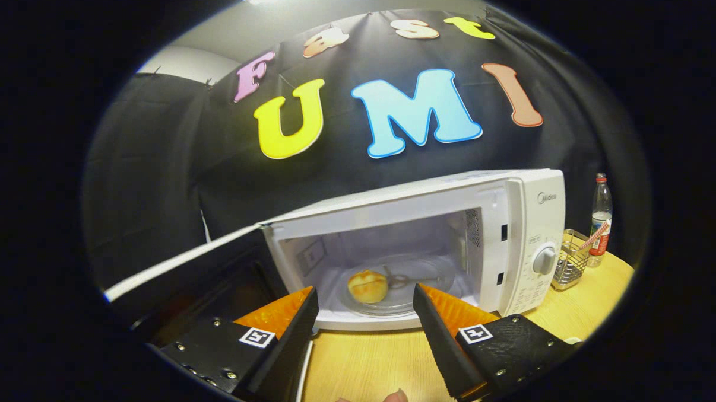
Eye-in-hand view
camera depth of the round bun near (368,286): 27.0 cm.
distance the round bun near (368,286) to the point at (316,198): 38.9 cm.
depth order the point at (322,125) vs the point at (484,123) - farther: The point at (322,125).
